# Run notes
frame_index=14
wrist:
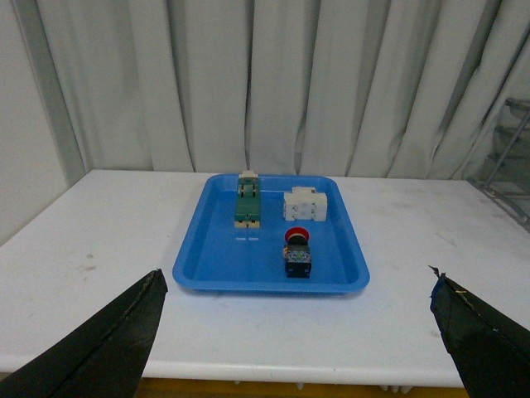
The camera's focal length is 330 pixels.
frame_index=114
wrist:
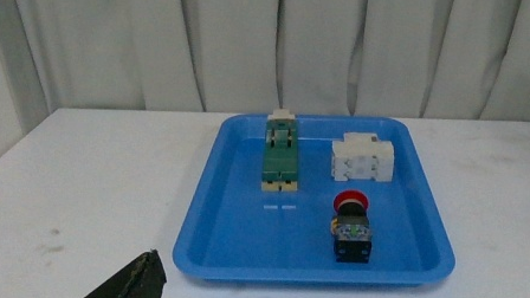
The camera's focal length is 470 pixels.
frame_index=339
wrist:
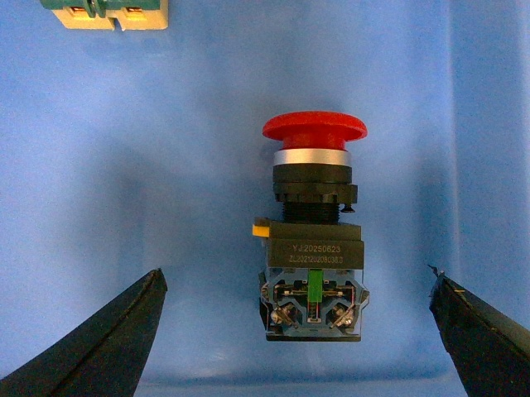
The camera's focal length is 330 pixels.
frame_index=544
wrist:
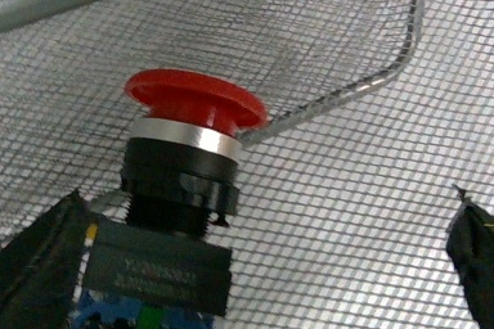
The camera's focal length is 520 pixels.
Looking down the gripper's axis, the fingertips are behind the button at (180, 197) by 1.2cm.
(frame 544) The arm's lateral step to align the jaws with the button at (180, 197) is 1.7cm left.
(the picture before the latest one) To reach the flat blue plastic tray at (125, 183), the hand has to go left.
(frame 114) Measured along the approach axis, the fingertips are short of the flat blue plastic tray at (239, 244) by 30.9cm.
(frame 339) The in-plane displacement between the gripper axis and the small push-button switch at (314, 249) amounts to 0.7cm right and 0.6cm up.
